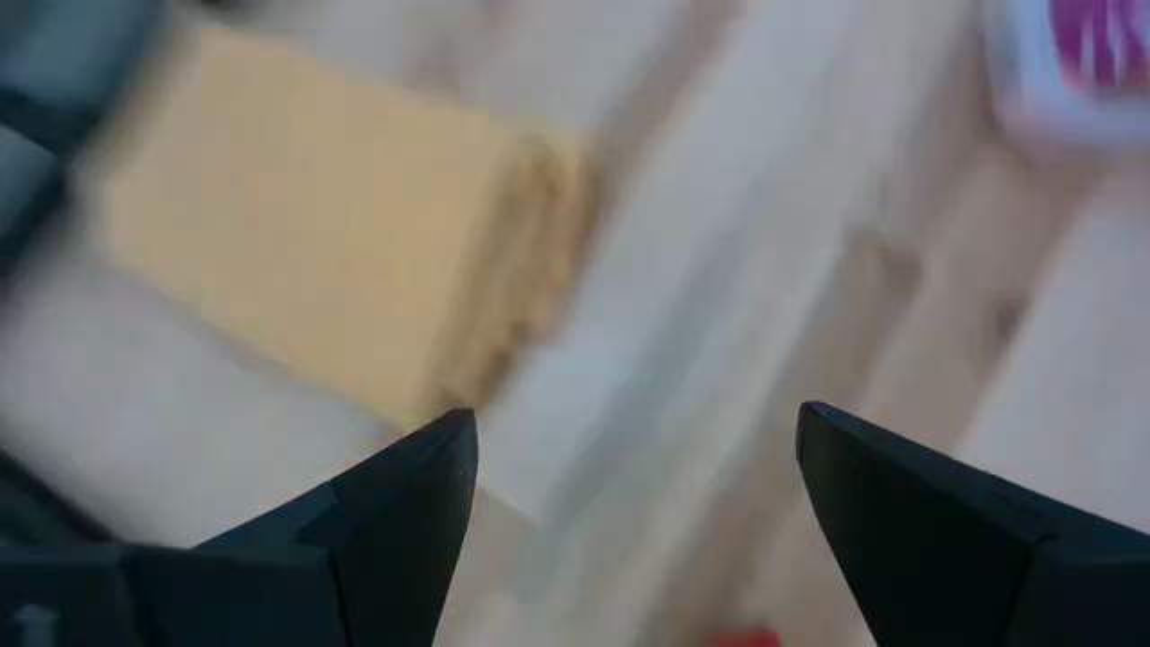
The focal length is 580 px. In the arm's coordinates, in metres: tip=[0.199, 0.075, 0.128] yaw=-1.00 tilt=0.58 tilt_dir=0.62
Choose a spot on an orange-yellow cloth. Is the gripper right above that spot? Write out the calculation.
Orange-yellow cloth: pixel (356, 218)
Spot straight below the gripper: (616, 452)
Offset right in the picture ~ -0.104 m
Offset up in the picture ~ 0.092 m
Picture right, in the arm's axes = (cos(yaw), sin(yaw)) = (cos(-1.00), sin(-1.00)) = (0.540, -0.841)
Picture up, in the arm's axes = (-sin(yaw), cos(yaw)) = (0.841, 0.540)
Move = offset right * picture right + offset up * picture up = -0.104 * (0.540, -0.841) + 0.092 * (0.841, 0.540) = (0.021, 0.137) m
Target = tip + move = (0.199, 0.075) + (0.021, 0.137) = (0.220, 0.212) m
Distance to move = sqrt(0.021**2 + 0.137**2) = 0.139 m
Lined up (within 0.02 m)? 0.139 >= 0.02, so no
